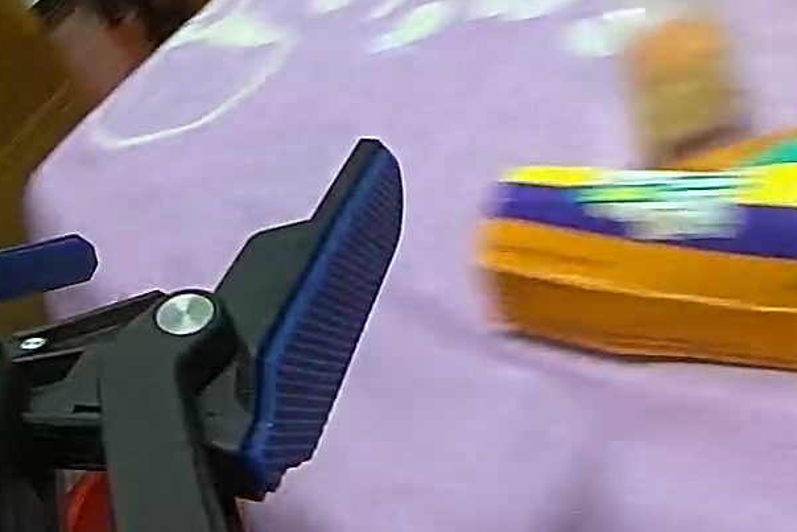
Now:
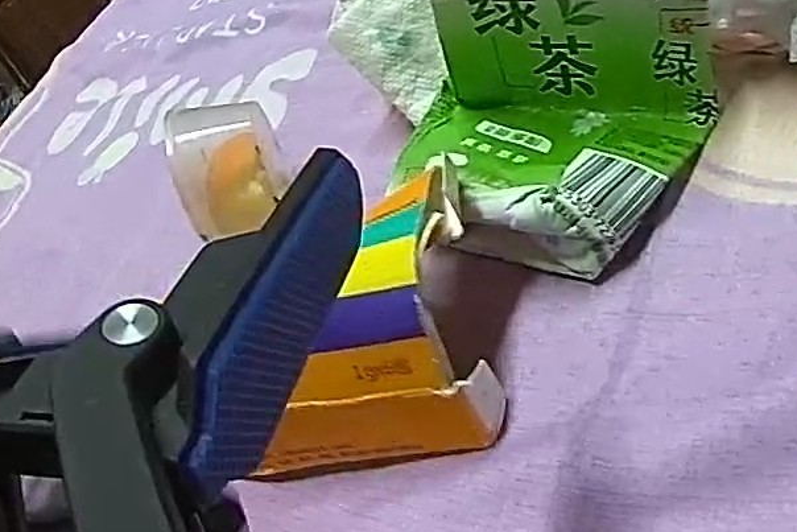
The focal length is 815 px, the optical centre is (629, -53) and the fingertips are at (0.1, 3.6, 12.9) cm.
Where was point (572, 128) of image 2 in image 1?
out of view
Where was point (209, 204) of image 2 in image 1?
[647, 94]
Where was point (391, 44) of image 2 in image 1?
out of view
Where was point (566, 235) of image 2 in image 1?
out of view
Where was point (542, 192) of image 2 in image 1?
out of view
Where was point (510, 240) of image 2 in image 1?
out of view
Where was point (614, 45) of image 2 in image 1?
out of view
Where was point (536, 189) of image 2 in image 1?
out of view
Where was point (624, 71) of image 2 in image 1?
out of view
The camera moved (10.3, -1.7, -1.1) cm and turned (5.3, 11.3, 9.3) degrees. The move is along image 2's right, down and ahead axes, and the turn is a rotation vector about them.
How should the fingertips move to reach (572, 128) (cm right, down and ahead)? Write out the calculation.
Match in image 1: out of view, so can't triangulate
Depth by eye ≈ 21.2 cm
Right of the camera = (x - centre x) · depth / focal length = (572 - 629) · 21.2 / 815 = -1.5 cm
Down from the camera = (y - centre y) · depth / focal length = (128 - (-53)) · 21.2 / 815 = 4.7 cm
From the fingertips = (right, down, depth) - fingertips = (-1.5, 4.7, 21.2) - (0.1, 3.6, 12.9) = (-1.6, 1.1, 8.3) cm
Between the fingers? no
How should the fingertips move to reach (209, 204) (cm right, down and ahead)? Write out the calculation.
Match in image 1: (647, 94)
Lens distortion: too large to triangulate
Depth by eye ≈ 22.4 cm
Right of the camera ≈ -13.3 cm
Down from the camera ≈ 8.1 cm
From the fingertips = (right, down, depth) - fingertips = (-13.3, 8.1, 22.4) - (0.1, 3.6, 12.9) = (-13.4, 4.5, 9.5) cm
Between the fingers? no
